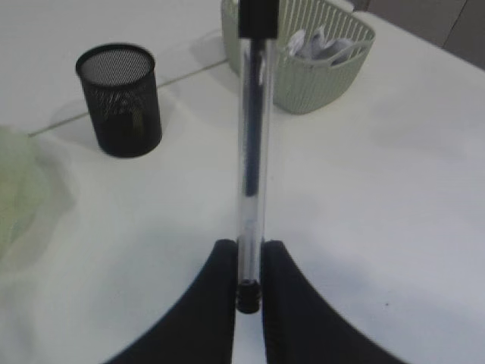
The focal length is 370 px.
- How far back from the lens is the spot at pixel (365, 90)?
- Approximately 0.588 meters.
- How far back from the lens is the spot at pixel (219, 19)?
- Approximately 0.710 meters.
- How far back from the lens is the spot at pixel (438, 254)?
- Approximately 0.393 meters.
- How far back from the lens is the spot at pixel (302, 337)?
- Approximately 0.069 meters.
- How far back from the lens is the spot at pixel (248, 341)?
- Approximately 0.321 meters.
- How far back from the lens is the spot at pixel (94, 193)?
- Approximately 0.420 meters.
